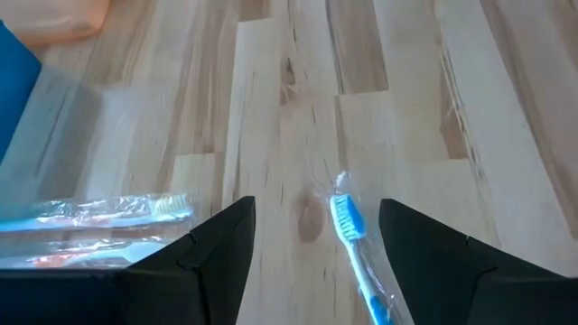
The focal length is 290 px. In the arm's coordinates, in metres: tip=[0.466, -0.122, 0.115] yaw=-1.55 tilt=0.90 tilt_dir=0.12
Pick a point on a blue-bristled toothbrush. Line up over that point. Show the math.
Blue-bristled toothbrush: at (348, 218)
Going straight down, the gripper lands at: (326, 267)
Error right in the picture ≈ 0.017 m
Error up in the picture ≈ 0.028 m
Picture right, in the arm's axes = (cos(yaw), sin(yaw)) = (cos(-1.55), sin(-1.55)) = (0.021, -1.000)
Picture up, in the arm's axes = (-sin(yaw), cos(yaw)) = (1.000, 0.021)
Move = error right * picture right + error up * picture up = 0.017 * (0.021, -1.000) + 0.028 * (1.000, 0.021) = (0.028, -0.016) m
New position = tip + move = (0.466, -0.122) + (0.028, -0.016) = (0.494, -0.138) m
Length of the move = sqrt(0.028^2 + (-0.016)^2) = 0.032 m
Lined up before the move (within 0.02 m)? 0.032 >= 0.02, so no
